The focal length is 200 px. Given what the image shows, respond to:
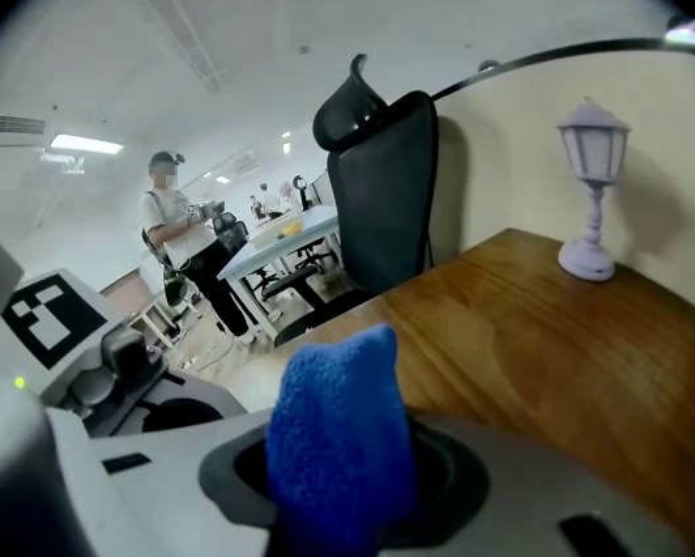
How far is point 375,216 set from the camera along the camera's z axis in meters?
0.534

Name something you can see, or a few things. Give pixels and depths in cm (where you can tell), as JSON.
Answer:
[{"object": "cloth", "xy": [339, 436], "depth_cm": 5.6}, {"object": "person", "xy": [169, 226]}]

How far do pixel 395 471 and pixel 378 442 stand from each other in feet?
0.048

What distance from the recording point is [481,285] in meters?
0.210

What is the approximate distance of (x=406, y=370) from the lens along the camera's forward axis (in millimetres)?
156

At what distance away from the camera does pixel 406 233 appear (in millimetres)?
432

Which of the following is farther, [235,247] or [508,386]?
[235,247]

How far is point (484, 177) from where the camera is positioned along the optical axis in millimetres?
314

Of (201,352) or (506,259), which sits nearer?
(506,259)

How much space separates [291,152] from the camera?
3551 mm

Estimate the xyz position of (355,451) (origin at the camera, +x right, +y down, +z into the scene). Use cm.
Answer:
(0.3, 6.0, 5.3)

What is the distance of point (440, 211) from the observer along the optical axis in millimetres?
476

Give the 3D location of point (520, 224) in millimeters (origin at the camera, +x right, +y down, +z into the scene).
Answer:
(301, -104, 278)

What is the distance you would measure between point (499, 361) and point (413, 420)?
10.9 centimetres

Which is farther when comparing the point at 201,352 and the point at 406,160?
the point at 201,352

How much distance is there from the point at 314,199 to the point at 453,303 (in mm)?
2388

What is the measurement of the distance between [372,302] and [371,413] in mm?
201

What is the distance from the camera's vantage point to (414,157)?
34.5 centimetres
